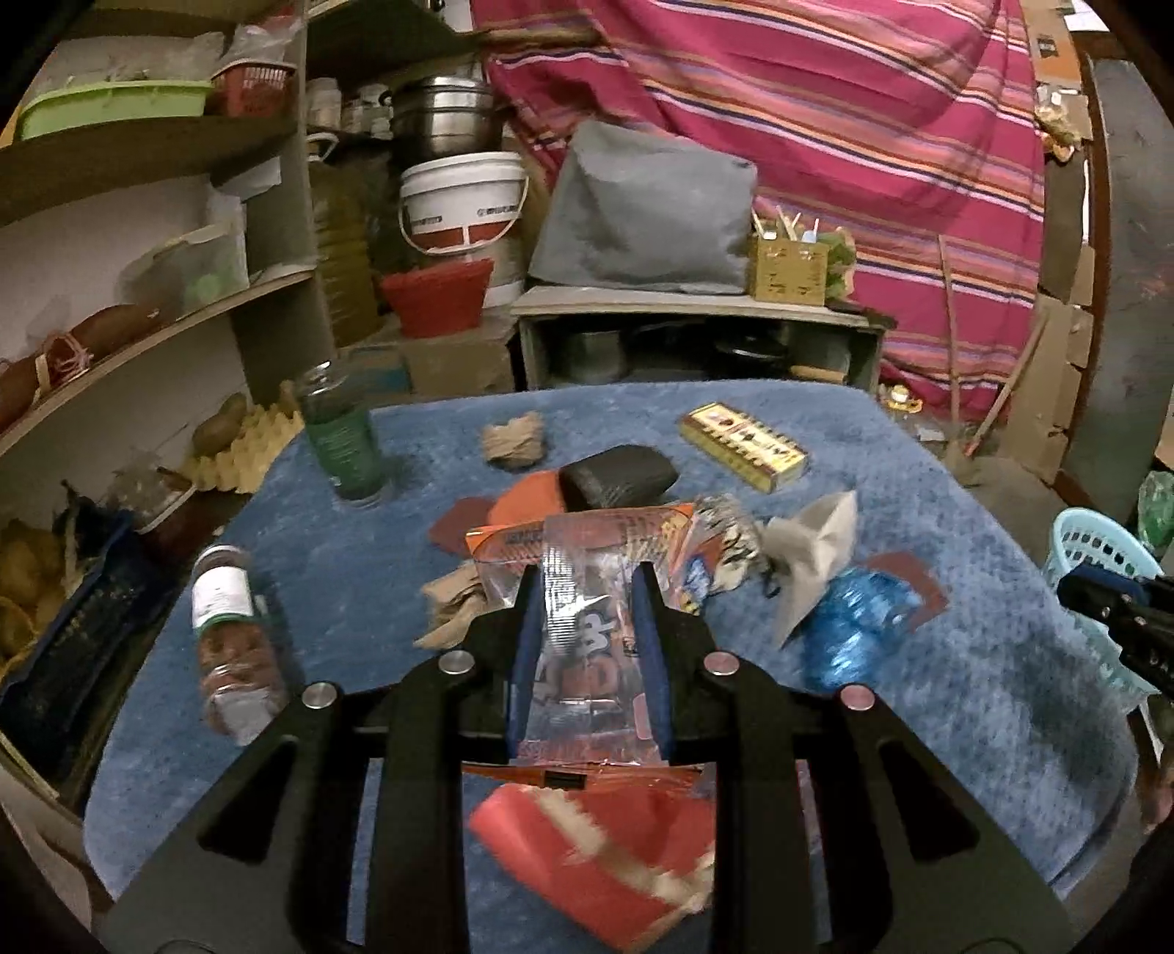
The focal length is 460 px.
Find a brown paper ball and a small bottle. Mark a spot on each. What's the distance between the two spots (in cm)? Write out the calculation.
Brown paper ball: pixel (514, 441), depth ≈ 38.6 cm
Small bottle: pixel (232, 646), depth ≈ 18.3 cm
Offset in the image plane ≈ 18.6 cm
Depth offset = 38.6 - 18.3 = 20.3 cm
Distance = sqrt(offset in the image plane^2 + depth offset^2) = sqrt(18.6^2 + 20.3^2) = 27.5 cm
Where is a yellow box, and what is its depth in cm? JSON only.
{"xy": [742, 445], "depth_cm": 38.5}
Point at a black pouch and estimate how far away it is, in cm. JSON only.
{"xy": [617, 478], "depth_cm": 29.7}
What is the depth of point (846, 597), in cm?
19.8
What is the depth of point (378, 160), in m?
0.83
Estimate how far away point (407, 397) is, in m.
0.78
